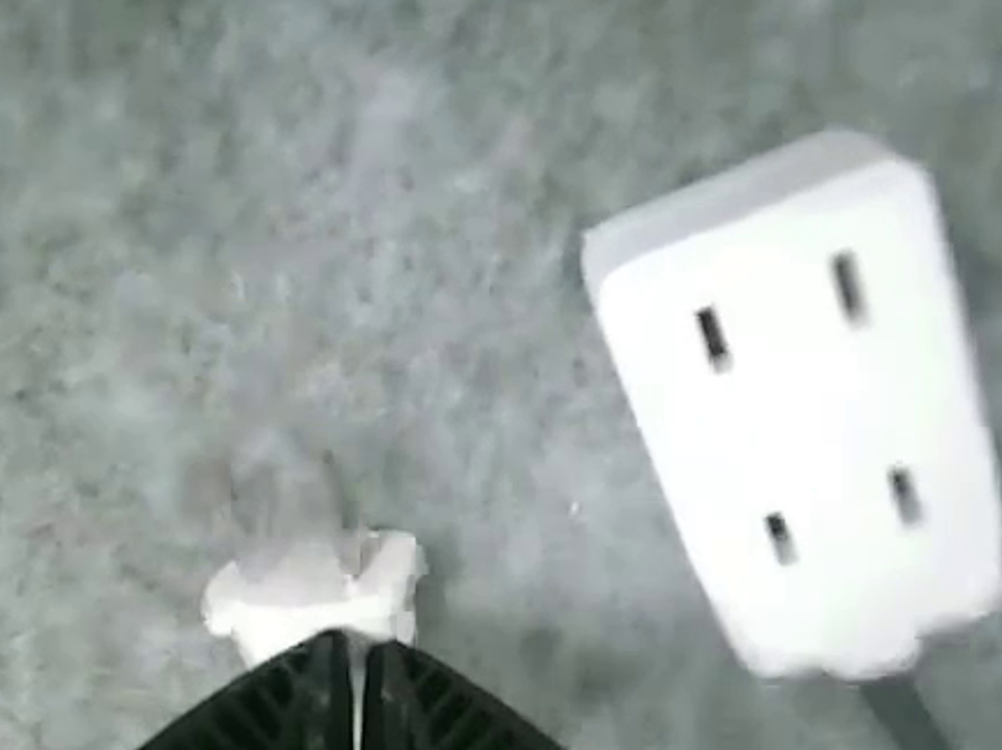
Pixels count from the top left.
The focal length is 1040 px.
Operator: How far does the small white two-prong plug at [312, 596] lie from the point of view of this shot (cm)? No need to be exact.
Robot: 12 centimetres.
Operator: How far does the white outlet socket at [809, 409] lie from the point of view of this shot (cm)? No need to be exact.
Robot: 10 centimetres.
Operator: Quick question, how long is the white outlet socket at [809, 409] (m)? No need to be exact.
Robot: 0.05 metres.
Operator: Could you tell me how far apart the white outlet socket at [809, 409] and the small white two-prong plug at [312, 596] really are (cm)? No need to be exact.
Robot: 6 centimetres.
